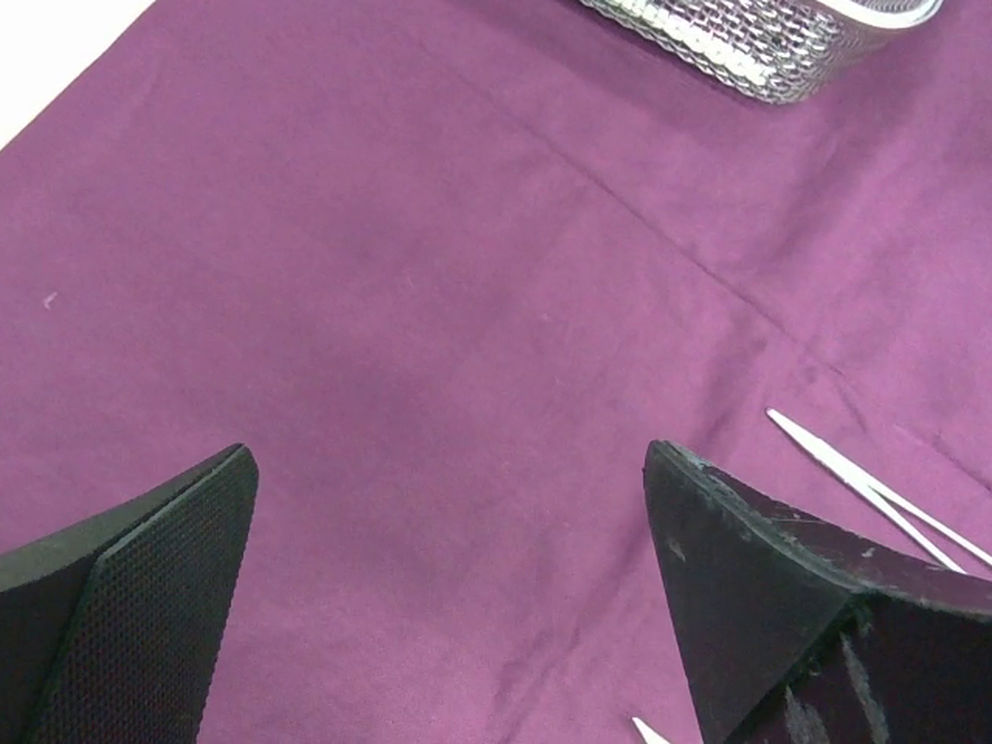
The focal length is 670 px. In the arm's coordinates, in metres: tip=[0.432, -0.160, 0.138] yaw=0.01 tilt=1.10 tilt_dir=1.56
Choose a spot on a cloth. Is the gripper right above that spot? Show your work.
Cloth: pixel (403, 241)
Going straight down, the gripper lands at: (437, 489)
Gap right in the picture ≈ -0.015 m
Gap up in the picture ≈ 0.101 m
Picture right, in the arm's axes = (cos(yaw), sin(yaw)) = (cos(0.01), sin(0.01)) = (1.000, 0.010)
Picture up, in the arm's axes = (-sin(yaw), cos(yaw)) = (-0.010, 1.000)
Move = gap right × picture right + gap up × picture up = -0.015 × (1.000, 0.010) + 0.101 × (-0.010, 1.000) = (-0.016, 0.101) m
New position = tip + move = (0.432, -0.160) + (-0.016, 0.101) = (0.416, -0.059) m
Length of the move = √((-0.016)² + 0.101²) = 0.102 m
Lined up (within 0.02 m)? 0.102 ≥ 0.02, so no
